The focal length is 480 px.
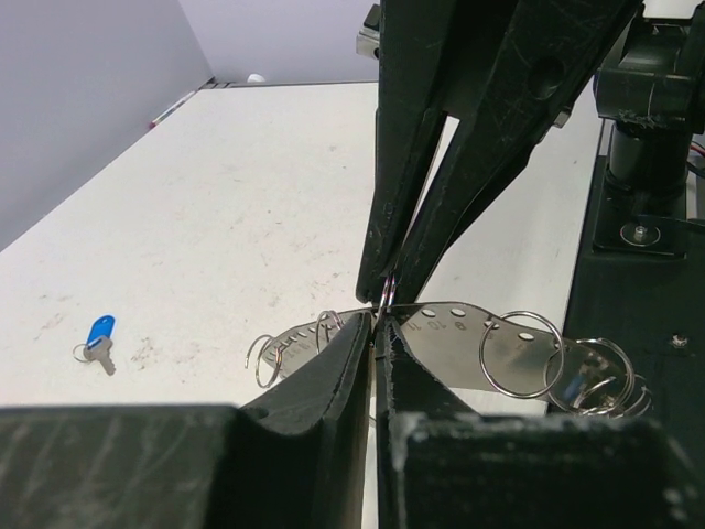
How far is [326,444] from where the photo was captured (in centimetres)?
6.3

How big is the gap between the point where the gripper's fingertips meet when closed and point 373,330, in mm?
11

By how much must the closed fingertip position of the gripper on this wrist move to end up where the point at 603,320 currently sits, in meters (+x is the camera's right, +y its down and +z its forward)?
(0.179, 0.022, 0.189)

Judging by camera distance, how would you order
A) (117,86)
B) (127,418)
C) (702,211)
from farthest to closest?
(117,86) → (702,211) → (127,418)

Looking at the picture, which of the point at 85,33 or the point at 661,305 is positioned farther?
the point at 85,33

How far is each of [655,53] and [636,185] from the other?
0.119 metres

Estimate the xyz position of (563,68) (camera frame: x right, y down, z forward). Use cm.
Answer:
(4.9, -4.5, 10.6)

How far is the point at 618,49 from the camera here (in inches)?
13.11

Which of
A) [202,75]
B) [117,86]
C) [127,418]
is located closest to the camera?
[127,418]

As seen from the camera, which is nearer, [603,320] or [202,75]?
[603,320]

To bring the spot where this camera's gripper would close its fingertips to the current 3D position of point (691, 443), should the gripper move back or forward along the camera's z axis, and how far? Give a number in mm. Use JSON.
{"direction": "forward", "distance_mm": 114}

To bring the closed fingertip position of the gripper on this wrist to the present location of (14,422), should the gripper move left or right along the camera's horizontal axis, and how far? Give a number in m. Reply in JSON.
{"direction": "left", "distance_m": 0.031}

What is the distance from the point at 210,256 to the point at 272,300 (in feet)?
0.383

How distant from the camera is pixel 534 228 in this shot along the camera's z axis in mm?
424

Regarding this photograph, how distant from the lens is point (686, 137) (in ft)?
1.205

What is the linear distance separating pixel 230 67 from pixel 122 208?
1.391 ft

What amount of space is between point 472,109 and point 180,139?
734 millimetres

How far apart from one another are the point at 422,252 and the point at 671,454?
0.346 ft

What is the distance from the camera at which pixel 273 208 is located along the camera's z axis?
56.3cm

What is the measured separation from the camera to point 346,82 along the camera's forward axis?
0.823 meters

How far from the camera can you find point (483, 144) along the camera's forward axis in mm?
119

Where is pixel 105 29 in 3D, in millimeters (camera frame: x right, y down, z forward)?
(-382, -365, 772)

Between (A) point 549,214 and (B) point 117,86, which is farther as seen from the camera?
(B) point 117,86

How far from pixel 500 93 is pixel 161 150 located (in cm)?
74.1

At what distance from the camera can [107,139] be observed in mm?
806

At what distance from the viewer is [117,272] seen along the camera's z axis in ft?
1.820

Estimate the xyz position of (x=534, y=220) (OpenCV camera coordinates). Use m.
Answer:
(0.170, -0.041, 0.432)
